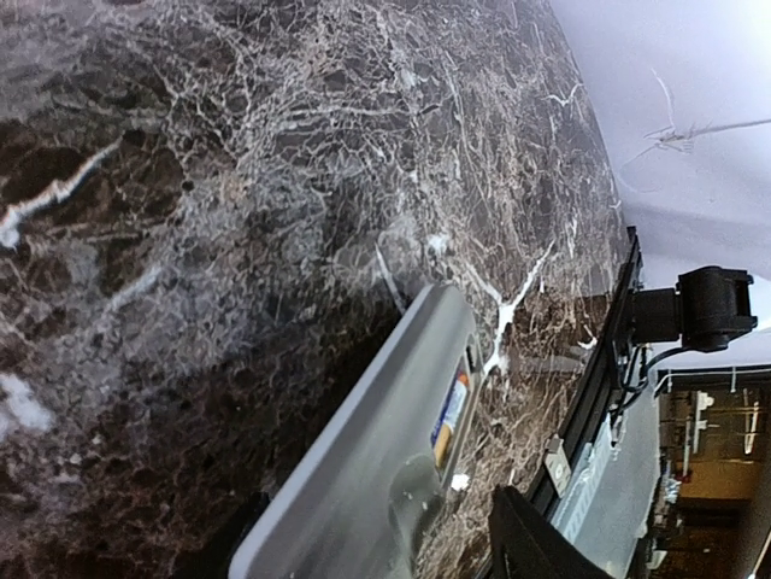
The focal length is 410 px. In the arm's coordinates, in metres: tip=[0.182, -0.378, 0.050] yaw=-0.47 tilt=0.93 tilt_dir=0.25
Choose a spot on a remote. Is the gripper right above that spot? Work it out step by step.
Remote: pixel (362, 471)
Spot straight below the gripper: (297, 476)
Gap right in the image ~ -0.016 m, ignoring height (the point only appears right of the landing spot because of the viewpoint)
Gap up in the image ~ 0.016 m
Image right, in the arm's axes = (cos(yaw), sin(yaw)) = (cos(-0.47), sin(-0.47)) = (0.892, -0.453)
Image up, in the arm's axes = (-sin(yaw), cos(yaw)) = (0.453, 0.892)
Move = gap right * image right + gap up * image up = -0.016 * (0.892, -0.453) + 0.016 * (0.453, 0.892) = (-0.007, 0.022) m
Target = tip + move = (0.182, -0.378) + (-0.007, 0.022) = (0.175, -0.356) m
Length of the move = sqrt((-0.007)**2 + 0.022**2) = 0.023 m
Lined up (within 0.02 m)? 0.023 >= 0.02, so no
